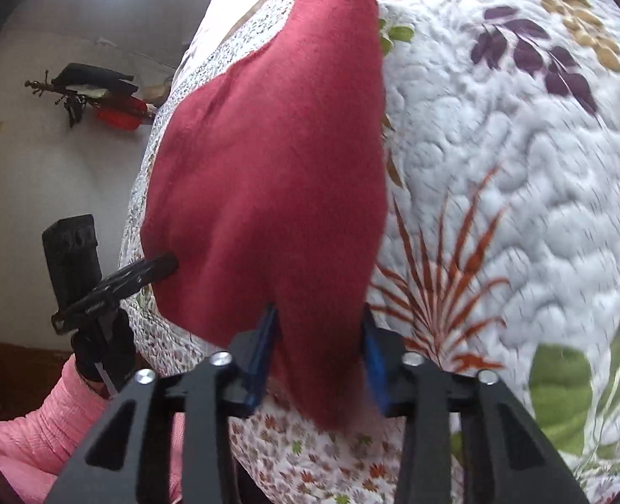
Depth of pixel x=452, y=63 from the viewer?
The camera is 4.3 in from pixel x=452, y=63.

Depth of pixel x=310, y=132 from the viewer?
The camera is 4.9 in from pixel x=310, y=132.

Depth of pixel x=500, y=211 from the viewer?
The camera is 3.7 in from pixel x=500, y=211.

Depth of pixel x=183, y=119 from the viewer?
The camera is 8.7 in from pixel x=183, y=119.

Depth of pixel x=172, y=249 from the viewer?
The camera is 8.1 in from pixel x=172, y=249.

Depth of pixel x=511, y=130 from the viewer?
The camera is 3.3 in from pixel x=511, y=130.

